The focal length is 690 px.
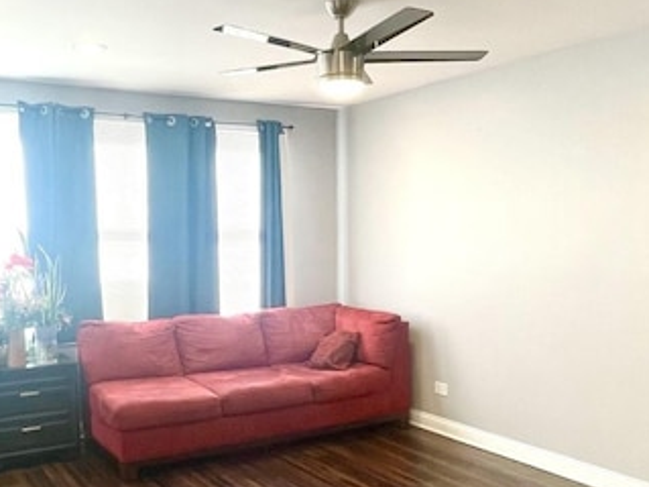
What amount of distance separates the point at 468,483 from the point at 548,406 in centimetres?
73

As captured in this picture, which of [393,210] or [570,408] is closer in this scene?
[570,408]

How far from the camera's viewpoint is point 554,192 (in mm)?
4303

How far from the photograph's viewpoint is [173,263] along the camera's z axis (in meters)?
5.16

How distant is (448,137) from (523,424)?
2.02 metres

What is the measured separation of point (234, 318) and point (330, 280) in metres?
1.18

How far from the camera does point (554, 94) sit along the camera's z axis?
4302mm

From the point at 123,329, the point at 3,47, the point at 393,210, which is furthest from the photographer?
the point at 393,210

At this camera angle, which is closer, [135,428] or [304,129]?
[135,428]

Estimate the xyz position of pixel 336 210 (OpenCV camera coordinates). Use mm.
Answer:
(91, -269, 6054)

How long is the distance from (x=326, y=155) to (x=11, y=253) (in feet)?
8.88

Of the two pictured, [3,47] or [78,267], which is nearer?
[3,47]

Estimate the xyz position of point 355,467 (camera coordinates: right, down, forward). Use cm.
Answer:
(19, 142, 427)

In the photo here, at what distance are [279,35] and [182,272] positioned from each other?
84.9 inches

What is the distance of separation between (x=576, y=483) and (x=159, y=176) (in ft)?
11.4

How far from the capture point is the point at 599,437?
403 centimetres

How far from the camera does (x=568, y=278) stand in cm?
422

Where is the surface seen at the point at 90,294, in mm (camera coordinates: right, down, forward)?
(-1675, 367, 4781)

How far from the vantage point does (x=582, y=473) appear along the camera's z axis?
4090 millimetres

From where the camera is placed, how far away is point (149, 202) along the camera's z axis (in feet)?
16.6

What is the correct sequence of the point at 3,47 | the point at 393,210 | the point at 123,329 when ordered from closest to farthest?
the point at 3,47
the point at 123,329
the point at 393,210

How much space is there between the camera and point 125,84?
4.83 metres

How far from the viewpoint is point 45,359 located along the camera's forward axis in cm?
438
